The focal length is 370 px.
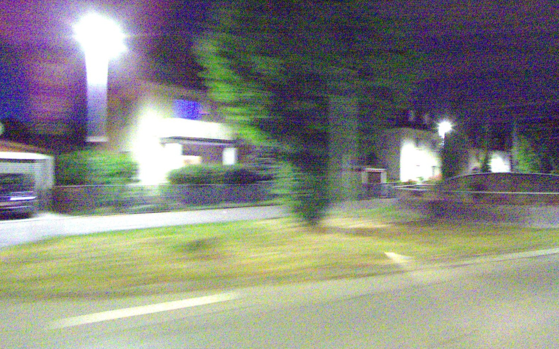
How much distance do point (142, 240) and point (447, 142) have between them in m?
18.5

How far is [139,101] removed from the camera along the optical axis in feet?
61.6

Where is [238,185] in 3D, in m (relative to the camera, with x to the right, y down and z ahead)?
(-2.08, 0.56, 18.92)

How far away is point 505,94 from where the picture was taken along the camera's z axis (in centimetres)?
1863

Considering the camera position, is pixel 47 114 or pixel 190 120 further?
pixel 190 120

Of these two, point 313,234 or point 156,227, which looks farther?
point 156,227

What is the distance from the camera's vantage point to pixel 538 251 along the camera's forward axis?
653 cm

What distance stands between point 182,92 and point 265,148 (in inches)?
210

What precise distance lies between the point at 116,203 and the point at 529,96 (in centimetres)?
1967

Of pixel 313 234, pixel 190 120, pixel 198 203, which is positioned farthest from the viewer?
pixel 190 120

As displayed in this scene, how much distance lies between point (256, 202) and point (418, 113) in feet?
98.5

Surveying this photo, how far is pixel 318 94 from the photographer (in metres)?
8.11

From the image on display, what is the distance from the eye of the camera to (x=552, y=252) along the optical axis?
21.4 feet

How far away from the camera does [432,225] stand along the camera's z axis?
8991mm

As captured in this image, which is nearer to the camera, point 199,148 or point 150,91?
point 150,91

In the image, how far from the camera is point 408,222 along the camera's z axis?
9436 mm

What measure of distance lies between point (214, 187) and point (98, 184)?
5.01 m

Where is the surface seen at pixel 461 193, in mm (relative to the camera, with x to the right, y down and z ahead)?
(6482, 664, 12699)

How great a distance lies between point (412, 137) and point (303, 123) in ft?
106

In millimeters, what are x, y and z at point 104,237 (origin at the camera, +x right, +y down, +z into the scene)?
(-3327, 1155, 7174)

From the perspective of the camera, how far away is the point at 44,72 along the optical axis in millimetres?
7457

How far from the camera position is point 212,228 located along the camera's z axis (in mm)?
8133

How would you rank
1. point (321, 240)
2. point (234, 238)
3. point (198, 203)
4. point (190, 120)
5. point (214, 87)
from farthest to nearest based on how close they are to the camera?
1. point (190, 120)
2. point (198, 203)
3. point (214, 87)
4. point (234, 238)
5. point (321, 240)
